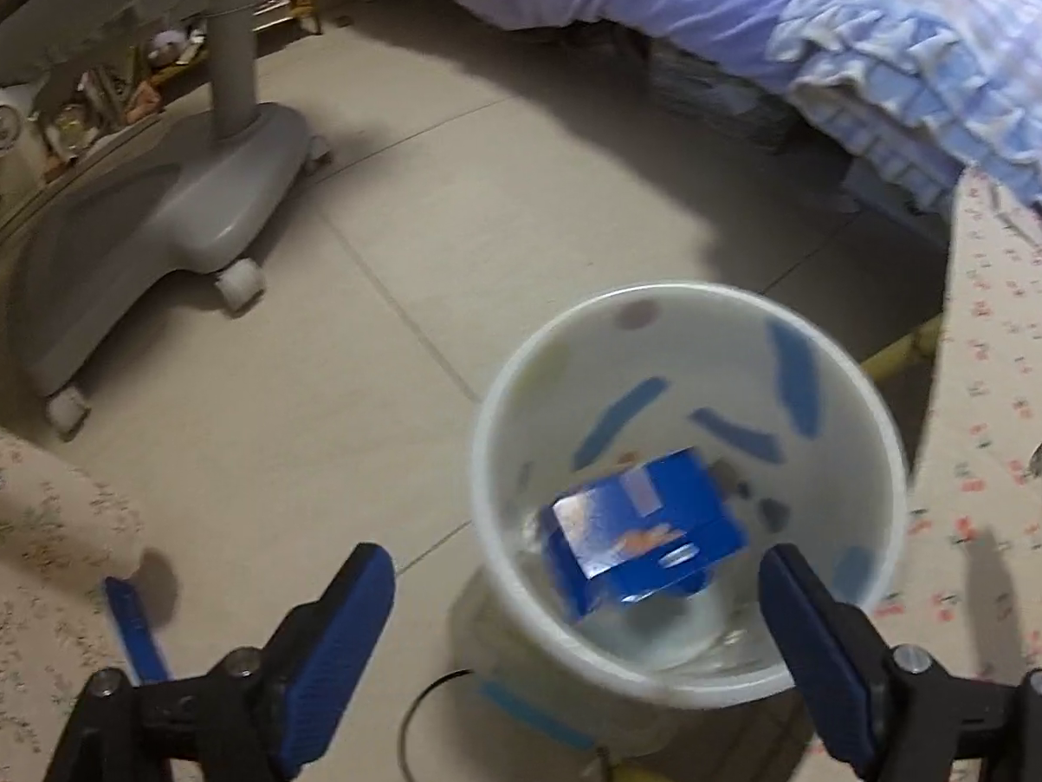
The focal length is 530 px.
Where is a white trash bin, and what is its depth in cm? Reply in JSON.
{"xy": [642, 373], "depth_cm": 29.5}
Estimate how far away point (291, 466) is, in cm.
50.0
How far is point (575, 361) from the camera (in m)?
0.255
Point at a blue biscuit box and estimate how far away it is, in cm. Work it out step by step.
Position in the image: (647, 530)
Edges: (620, 473), (661, 591)
Size in the image = √((661 - 620)² + (591 - 473)²) = 125 px
Real size ≈ 7.2 cm
Depth = focal length × real size / size in the image = 530 × 7.2 / 125 = 30.5 cm
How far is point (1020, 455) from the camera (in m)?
0.210
